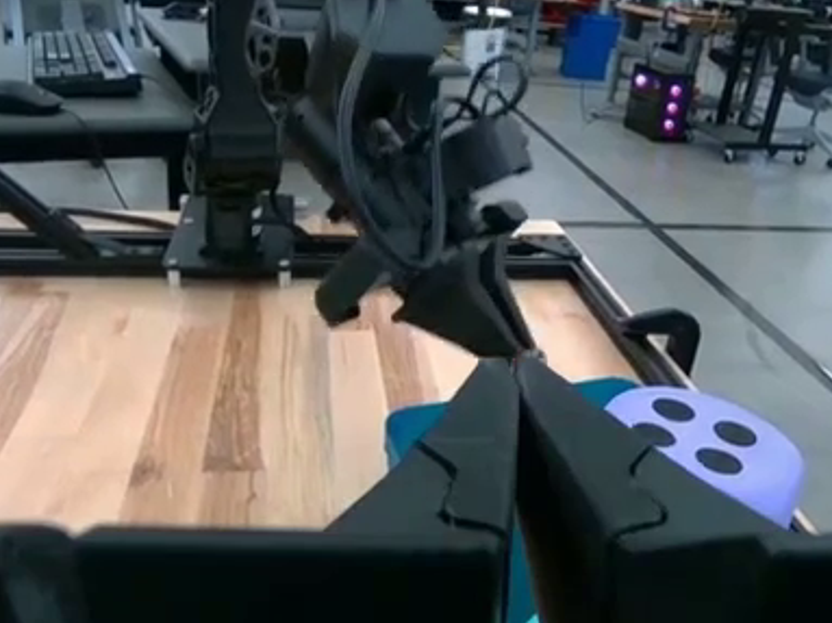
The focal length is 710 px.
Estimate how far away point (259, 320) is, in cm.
64.7
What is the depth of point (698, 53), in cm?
473.2
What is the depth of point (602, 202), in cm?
360.6
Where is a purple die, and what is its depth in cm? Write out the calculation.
Pixel: (730, 448)
Endpoints: (632, 391), (801, 489)
Span in the image = sqrt((801 - 632)^2 + (489 - 391)^2) = 195 px
Real span: about 7.5 cm
Distance = focal length * real span / span in the image = 710 * 7.5 / 195 = 27.3 cm
